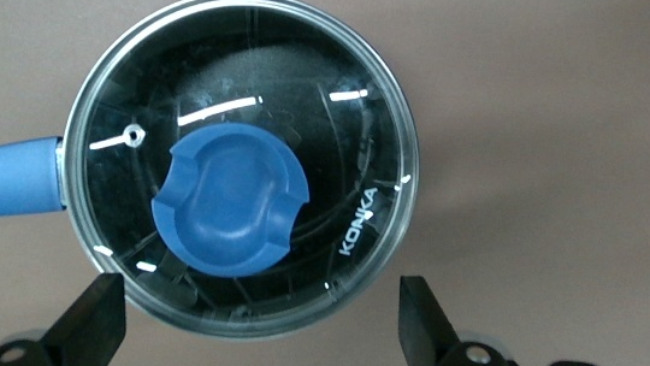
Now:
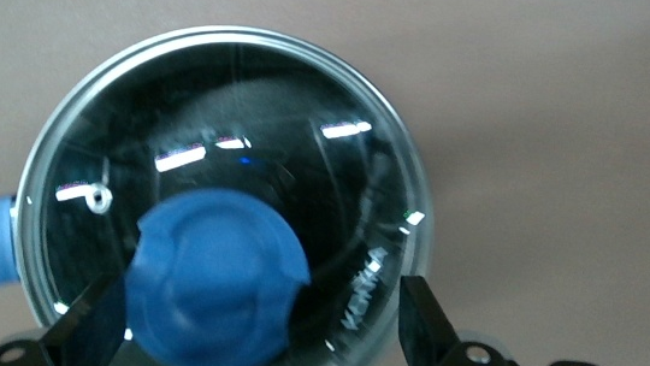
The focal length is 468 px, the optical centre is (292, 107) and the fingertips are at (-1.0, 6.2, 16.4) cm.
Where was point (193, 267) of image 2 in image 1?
[213, 187]
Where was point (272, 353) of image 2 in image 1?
[274, 260]
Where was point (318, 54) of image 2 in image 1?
[325, 19]
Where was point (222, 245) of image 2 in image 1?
[237, 169]
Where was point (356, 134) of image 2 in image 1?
[358, 98]
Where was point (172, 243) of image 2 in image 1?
[197, 167]
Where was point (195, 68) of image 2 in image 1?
[217, 29]
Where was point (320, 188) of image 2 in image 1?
[324, 147]
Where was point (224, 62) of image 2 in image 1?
[241, 26]
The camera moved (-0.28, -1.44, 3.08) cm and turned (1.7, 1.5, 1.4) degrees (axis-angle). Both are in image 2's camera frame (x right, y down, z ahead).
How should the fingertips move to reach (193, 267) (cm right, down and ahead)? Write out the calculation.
Match in image 1: (213, 187)
Lens distortion: small
Without the rotation = (213, 187) rotated by (-1.7, -1.5, -1.4) degrees = (202, 204)
Shift in y = 204 - 267 = -63 px
Pixels from centre = 204 - 107 = 97 px
Depth = (focal length * move down - pixels from centre * move ahead) / shift = (468 * (-1.44) - 97 * 3.08) / (-63) = (-673.92 - 298.76) / (-63) = -972.68 / (-63) = 15.4 cm
Right of the camera = (x - centre x) * depth / focal length = (193 - 292) * 15.4 / 468 = -3.3 cm
Down from the camera = (y - centre y) * depth / focal length = (267 - 107) * 15.4 / 468 = 5.3 cm
Offset = (right, down, depth) - fingertips = (-3.3, 5.3, 15.4) - (-1.0, 6.2, 16.4) = (-2.3, -0.9, -1.0) cm
Is that point where the fingertips would close? maybe
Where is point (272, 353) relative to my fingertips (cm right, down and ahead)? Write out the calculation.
Match in image 1: (274, 260)
Lens distortion: small
Without the rotation = (274, 260) rotated by (-1.7, -1.5, -1.4) degrees = (265, 276)
Shift in y = 276 - 353 = -77 px
Pixels from centre = 276 - 107 = 169 px
Depth = (focal length * move down - pixels from centre * move ahead) / shift = (468 * (-1.44) - 169 * 3.08) / (-77) = (-673.92 - 520.52) / (-77) = -1194.44 / (-77) = 15.5 cm
Right of the camera = (x - centre x) * depth / focal length = (272 - 292) * 15.5 / 468 = -0.7 cm
Down from the camera = (y - centre y) * depth / focal length = (353 - 107) * 15.5 / 468 = 8.1 cm
Offset = (right, down, depth) - fingertips = (-0.7, 8.1, 15.5) - (-1.0, 6.2, 16.4) = (0.3, 1.9, -0.9) cm
Is that point where the fingertips would close? no
